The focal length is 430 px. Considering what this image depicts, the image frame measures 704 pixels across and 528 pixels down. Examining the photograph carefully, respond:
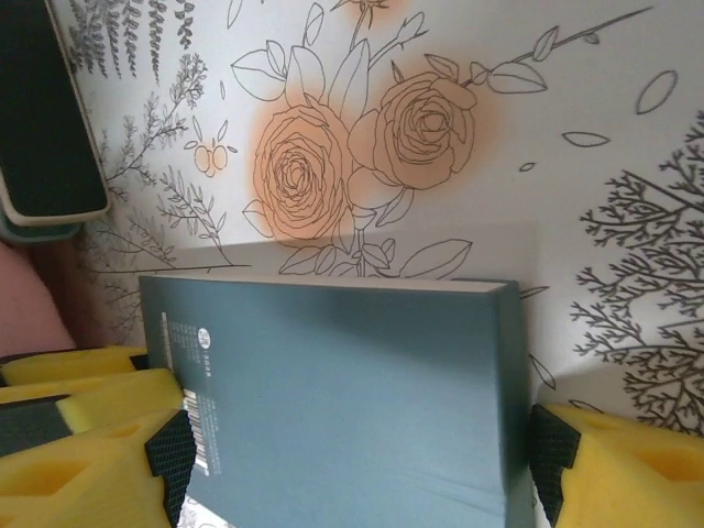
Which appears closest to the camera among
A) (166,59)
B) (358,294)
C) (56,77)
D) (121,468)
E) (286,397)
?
(121,468)

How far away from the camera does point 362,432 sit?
103mm

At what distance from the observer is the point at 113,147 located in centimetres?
19.2

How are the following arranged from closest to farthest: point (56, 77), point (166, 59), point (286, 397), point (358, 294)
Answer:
1. point (358, 294)
2. point (286, 397)
3. point (166, 59)
4. point (56, 77)

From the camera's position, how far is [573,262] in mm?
83

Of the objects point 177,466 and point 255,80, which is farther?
point 255,80

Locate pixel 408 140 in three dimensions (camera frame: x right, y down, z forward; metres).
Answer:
(0.013, -0.029, 0.101)

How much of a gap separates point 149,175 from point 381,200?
0.117m

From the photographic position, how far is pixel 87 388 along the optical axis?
136mm

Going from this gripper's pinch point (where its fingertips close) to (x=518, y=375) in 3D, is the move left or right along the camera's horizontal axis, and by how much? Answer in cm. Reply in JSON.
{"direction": "right", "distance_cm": 3.2}

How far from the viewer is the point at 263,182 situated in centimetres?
13.4

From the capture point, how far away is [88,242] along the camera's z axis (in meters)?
0.226

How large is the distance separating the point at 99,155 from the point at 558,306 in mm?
209

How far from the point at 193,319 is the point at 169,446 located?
0.219 feet

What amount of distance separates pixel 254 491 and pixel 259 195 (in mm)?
95

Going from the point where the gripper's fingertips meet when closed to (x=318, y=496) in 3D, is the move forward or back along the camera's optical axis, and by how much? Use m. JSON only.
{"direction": "forward", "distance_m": 0.024}

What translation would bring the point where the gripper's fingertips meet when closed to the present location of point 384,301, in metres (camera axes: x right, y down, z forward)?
(0.005, -0.027, 0.000)

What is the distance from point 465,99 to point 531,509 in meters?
0.091

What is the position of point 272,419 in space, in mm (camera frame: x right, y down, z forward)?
(-24, 45, 124)

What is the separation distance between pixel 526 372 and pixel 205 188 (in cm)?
12.1

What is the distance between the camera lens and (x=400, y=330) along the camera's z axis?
92 millimetres

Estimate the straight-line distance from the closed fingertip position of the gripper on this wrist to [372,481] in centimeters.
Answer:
2.0

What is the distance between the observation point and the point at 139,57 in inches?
6.64

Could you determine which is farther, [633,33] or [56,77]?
[56,77]

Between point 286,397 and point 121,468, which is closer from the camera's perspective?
point 121,468

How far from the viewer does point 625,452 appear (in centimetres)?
6.8

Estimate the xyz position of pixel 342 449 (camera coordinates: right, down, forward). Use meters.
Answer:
(-0.003, 0.047, 0.108)
